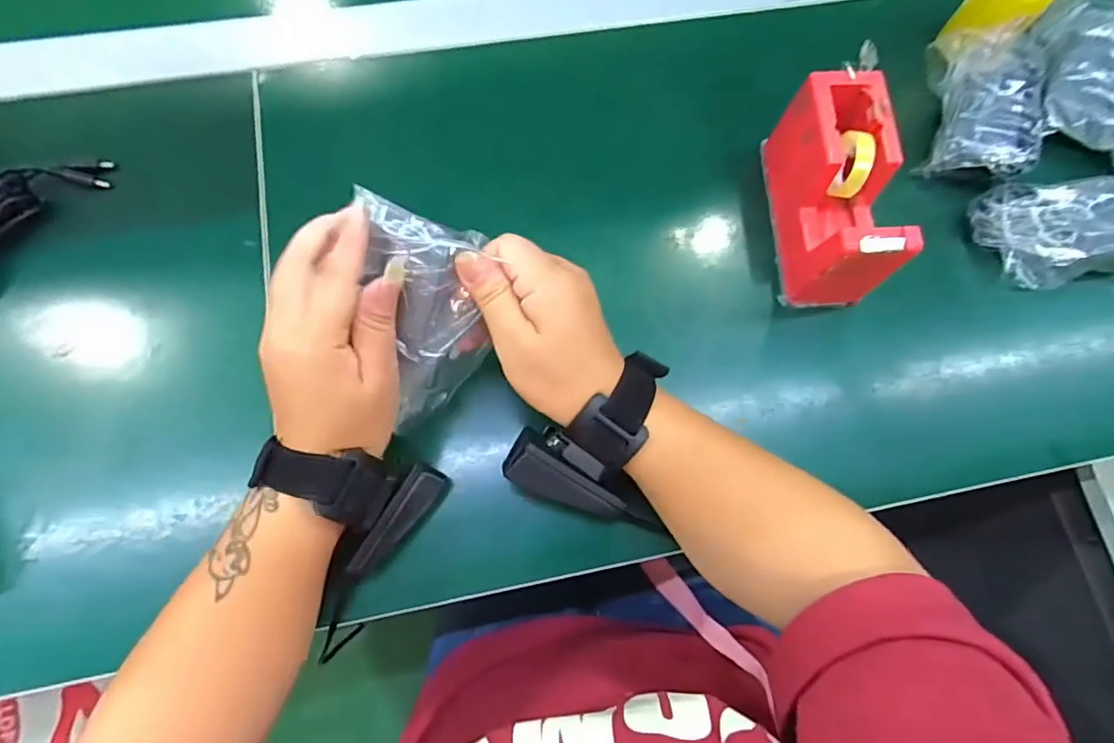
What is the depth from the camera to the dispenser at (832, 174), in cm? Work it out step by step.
Opposite edges: (823, 71), (856, 304)
True size across the line of sight ≈ 15.5 cm
Size in the image = √((856 - 823)² + (304 - 71)²) = 235 px
Focal length ≈ 550 px
Distance = focal length · true size / size in the image = 550 · 15.5 / 235 = 36.3 cm
